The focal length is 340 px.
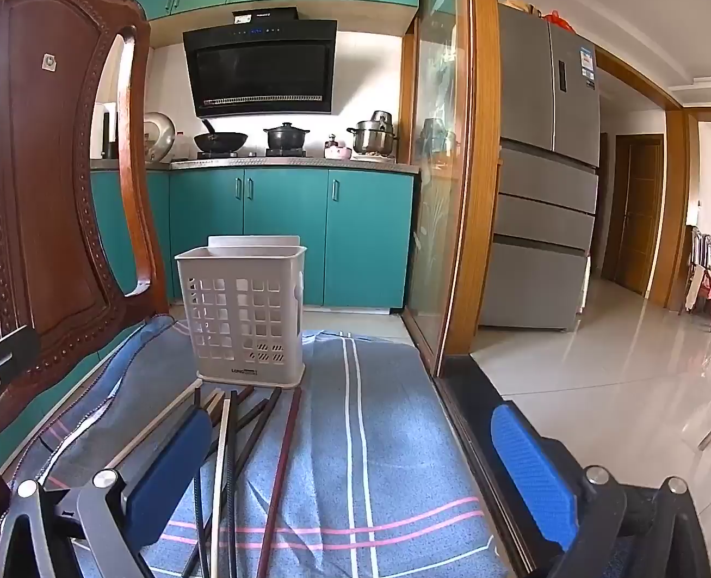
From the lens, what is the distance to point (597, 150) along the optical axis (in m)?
1.39

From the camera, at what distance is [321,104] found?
1.83m

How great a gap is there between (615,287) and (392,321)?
3.29 m

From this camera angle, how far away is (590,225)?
1.52 metres

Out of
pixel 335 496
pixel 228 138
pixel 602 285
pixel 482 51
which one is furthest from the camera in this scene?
pixel 602 285

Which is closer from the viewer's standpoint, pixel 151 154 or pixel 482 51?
pixel 482 51

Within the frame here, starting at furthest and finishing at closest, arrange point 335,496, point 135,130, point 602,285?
point 602,285 > point 135,130 > point 335,496

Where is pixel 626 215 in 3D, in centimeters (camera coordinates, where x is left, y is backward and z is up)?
(-354.3, -326.0, 103.0)

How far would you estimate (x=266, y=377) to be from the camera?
0.37 metres

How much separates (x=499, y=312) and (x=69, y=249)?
1727 mm

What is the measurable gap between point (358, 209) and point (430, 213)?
0.38 metres

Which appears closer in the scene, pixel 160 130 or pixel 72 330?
pixel 72 330

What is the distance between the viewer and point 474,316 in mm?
1351

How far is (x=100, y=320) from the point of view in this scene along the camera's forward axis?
311 millimetres

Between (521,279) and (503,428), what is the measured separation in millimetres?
1685

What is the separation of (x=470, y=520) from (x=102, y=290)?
0.44 m

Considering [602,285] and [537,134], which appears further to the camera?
[602,285]

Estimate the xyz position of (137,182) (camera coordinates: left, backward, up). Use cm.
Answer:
(31.1, -39.2, 15.9)

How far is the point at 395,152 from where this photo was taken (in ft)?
6.56

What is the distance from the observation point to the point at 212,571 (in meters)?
0.14

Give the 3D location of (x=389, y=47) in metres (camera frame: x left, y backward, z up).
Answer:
(-0.228, -1.804, 1.613)

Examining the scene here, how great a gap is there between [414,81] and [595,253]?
3581 millimetres

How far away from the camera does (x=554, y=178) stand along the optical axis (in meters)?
1.44
